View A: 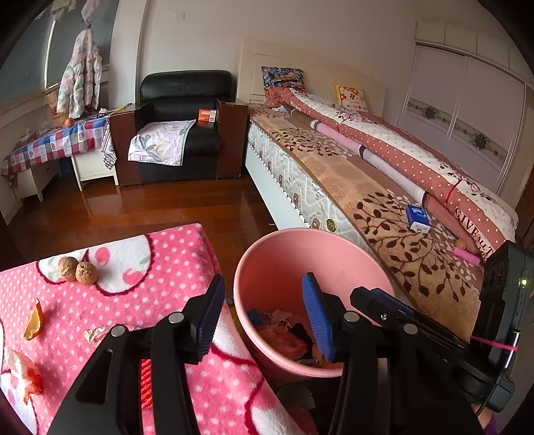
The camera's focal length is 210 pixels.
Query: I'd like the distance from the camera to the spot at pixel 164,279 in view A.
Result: 24.7 cm, roughly.
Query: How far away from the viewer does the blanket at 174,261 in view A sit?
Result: It's 27.0 cm away.
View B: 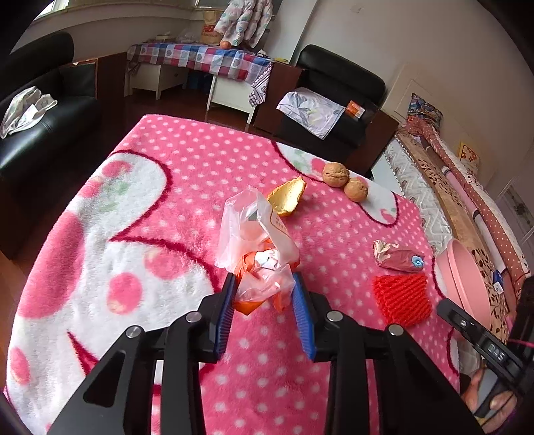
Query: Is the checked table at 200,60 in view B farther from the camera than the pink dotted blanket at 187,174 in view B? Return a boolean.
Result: true
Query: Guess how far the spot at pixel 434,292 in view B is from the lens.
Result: It's 22.0 cm away.
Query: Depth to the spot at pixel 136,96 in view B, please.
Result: Depth: 133.9 cm.
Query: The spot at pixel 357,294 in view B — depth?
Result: Roughly 18.4 cm.
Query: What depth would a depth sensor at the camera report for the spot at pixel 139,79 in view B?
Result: 120.5 cm.
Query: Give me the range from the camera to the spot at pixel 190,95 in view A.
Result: Roughly 135.5 cm from the viewpoint.
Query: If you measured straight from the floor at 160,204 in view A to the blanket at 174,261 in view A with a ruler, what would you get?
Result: I get 103.9 cm.
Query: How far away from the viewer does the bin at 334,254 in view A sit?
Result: Maybe 33.4 cm.
